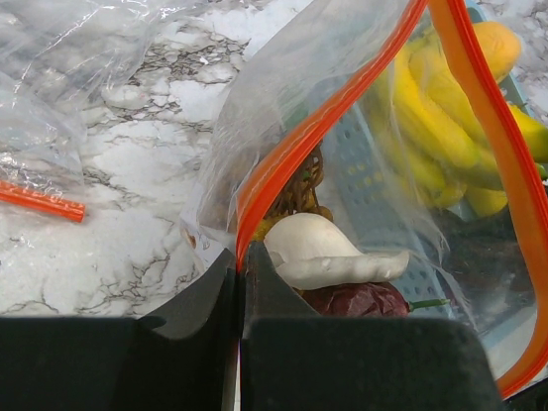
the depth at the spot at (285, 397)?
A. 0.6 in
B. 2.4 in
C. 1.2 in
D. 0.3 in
C. 1.2 in
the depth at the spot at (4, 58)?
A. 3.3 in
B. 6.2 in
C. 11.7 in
C. 11.7 in
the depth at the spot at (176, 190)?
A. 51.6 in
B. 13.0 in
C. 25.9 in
B. 13.0 in
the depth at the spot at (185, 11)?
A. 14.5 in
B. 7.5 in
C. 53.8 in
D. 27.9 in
A. 14.5 in
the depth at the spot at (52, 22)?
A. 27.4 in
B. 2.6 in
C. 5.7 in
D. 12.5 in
D. 12.5 in
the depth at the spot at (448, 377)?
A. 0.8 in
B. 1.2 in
B. 1.2 in
